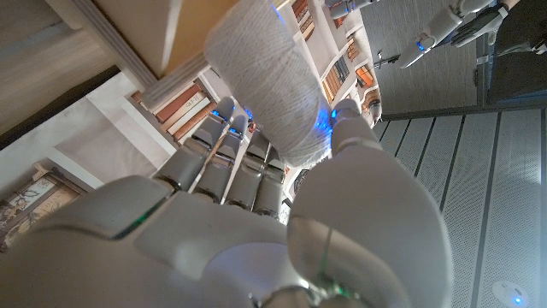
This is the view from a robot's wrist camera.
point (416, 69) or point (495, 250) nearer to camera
point (495, 250)
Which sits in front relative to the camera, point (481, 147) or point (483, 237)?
point (483, 237)
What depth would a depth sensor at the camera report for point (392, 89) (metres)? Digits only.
1.94
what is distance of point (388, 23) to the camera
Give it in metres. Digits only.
1.62
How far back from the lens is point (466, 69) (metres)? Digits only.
1.50
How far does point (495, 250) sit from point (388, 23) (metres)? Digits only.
1.65
